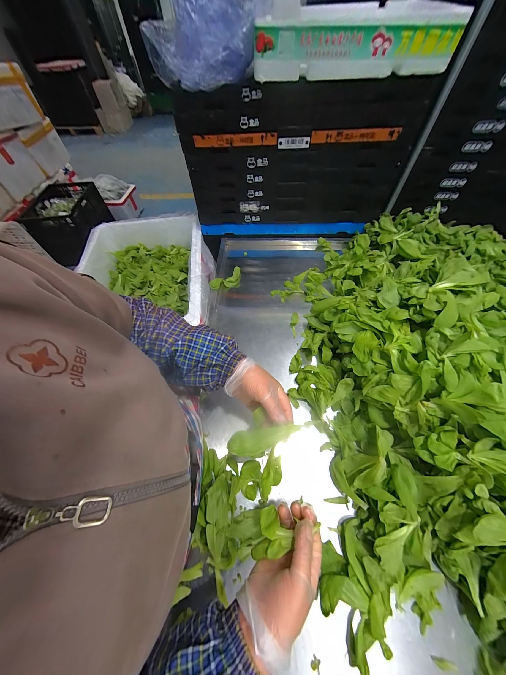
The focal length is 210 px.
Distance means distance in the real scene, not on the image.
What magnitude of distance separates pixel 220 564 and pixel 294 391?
315mm

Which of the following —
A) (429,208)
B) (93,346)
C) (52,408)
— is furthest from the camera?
(429,208)

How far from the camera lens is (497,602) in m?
0.28

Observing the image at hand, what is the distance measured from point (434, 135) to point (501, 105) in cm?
13.9

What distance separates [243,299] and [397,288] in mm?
729

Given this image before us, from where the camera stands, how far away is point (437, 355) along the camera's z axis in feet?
1.19

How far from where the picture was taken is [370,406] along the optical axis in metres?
0.42

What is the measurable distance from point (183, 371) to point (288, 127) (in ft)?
2.21

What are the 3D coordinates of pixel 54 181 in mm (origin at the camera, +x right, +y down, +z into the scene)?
(-1763, -1385, 1897)

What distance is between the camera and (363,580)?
12.83 inches

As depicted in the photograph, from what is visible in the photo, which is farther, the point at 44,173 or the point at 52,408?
the point at 44,173

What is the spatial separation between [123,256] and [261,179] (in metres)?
0.59

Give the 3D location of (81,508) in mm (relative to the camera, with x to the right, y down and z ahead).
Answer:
(-118, 117, 147)

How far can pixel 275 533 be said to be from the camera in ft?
0.91

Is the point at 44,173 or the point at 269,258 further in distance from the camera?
the point at 44,173

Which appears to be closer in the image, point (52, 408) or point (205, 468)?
point (52, 408)

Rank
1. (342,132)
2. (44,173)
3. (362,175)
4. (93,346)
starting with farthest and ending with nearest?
(44,173) → (362,175) → (342,132) → (93,346)

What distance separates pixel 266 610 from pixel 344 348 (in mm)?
403

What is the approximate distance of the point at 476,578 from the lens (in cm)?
30.2

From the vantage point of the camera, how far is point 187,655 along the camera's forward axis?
20.5 cm

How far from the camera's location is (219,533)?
1.169 feet

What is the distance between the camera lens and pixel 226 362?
340 mm

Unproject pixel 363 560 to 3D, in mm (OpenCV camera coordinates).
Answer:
(169, 341, 328)
